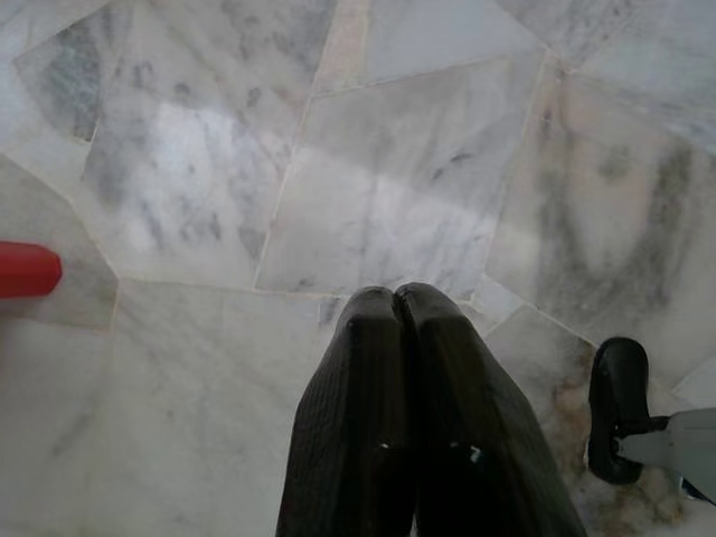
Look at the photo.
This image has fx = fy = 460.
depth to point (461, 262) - 648 millimeters
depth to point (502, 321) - 644 millimeters
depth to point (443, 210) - 654 millimeters
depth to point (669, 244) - 638 millimeters
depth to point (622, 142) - 643 millimeters
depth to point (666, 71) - 641 millimeters
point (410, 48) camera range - 666 millimeters
